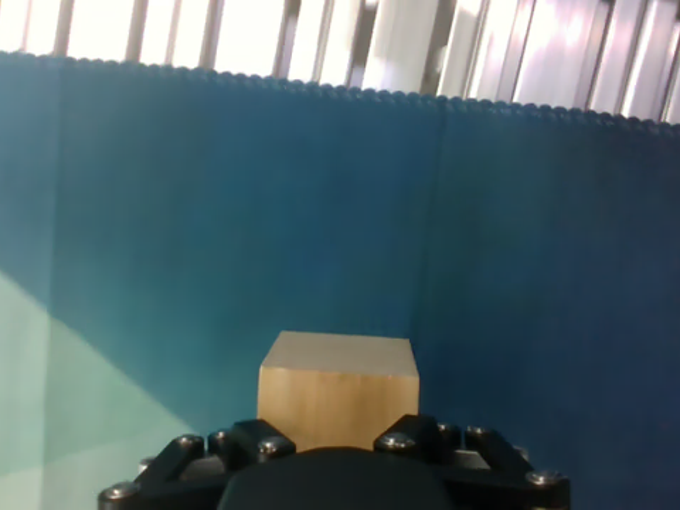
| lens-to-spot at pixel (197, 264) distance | 14.3 inches |
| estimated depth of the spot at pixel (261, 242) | 14.2 inches |
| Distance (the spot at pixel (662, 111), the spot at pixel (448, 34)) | 4.8 inches |
